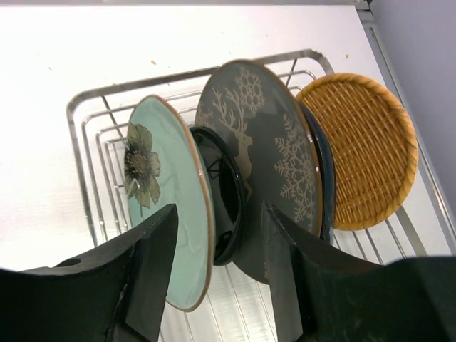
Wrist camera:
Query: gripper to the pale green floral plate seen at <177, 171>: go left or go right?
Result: My answer: left.
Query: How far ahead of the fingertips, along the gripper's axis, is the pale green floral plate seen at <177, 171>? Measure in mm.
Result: Close to 65 millimeters.
